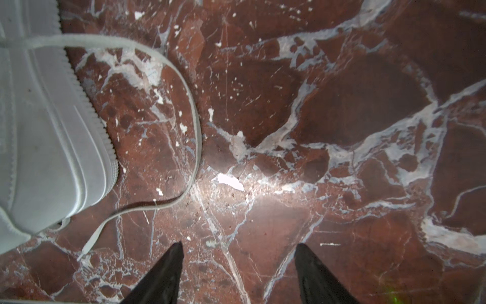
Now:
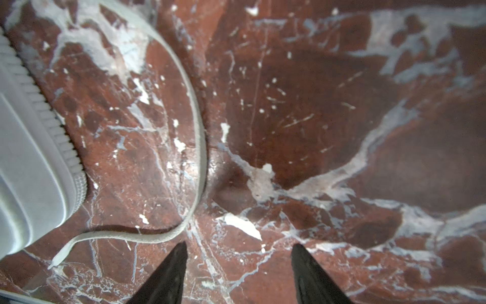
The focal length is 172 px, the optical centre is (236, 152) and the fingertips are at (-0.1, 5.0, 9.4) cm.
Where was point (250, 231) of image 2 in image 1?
[236, 185]
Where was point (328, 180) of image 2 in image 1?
[278, 135]
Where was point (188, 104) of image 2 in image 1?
[187, 100]
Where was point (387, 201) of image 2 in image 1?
[316, 143]
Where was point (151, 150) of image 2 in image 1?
[164, 135]
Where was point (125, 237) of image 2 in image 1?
[145, 208]
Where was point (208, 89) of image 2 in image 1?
[198, 89]
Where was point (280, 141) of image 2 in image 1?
[245, 114]
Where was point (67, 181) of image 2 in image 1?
[107, 164]
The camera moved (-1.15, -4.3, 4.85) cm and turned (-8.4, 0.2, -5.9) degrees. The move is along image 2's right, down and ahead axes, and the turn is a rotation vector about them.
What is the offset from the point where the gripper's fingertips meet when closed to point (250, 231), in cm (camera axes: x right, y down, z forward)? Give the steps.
Match in image 1: (236, 185)
Lens distortion: small
Without the rotation = (236, 185) rotated by (8.4, -0.2, 5.9) degrees = (233, 159)
Parallax in y = 159 - 231 = -72 px
Pixels from centre = 159 - 152 = 7 px
Depth = (focal length * move down - pixels from centre * move ahead) / parallax = (172 * (-4.3) - 7 * 4.85) / (-72) = (-739.6 - 33.95) / (-72) = -773.55 / (-72) = 10.7 cm
Right of the camera ~ 0.9 cm
Down from the camera ~ 4.6 cm
From the fingertips = (right, down, depth) - fingertips = (0.9, 4.6, 10.7) - (-0.1, 5.0, 9.4) = (1.0, -0.4, 1.3) cm
If I closed now, would that point be between the fingertips? maybe
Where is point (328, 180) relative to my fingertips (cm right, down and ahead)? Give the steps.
Match in image 1: (278, 135)
Lens distortion: small
Without the rotation = (278, 135) rotated by (8.4, -0.2, 5.9) degrees = (281, 114)
Parallax in y = 114 - 180 = -66 px
Pixels from centre = 114 - 152 = -38 px
Depth = (focal length * move down - pixels from centre * move ahead) / parallax = (172 * (-4.3) - (-38) * 4.85) / (-66) = (-739.6 - (-184.3)) / (-66) = -555.3 / (-66) = 8.4 cm
Right of the camera = (x - centre x) * depth / focal length = (328 - 236) * 8.4 / 172 = 4.5 cm
Down from the camera = (y - centre y) * depth / focal length = (180 - 152) * 8.4 / 172 = 1.4 cm
From the fingertips = (right, down, depth) - fingertips = (4.5, 1.4, 8.4) - (-0.1, 5.0, 9.4) = (4.6, -3.6, -1.0) cm
If I closed now, would that point be between the fingertips? no
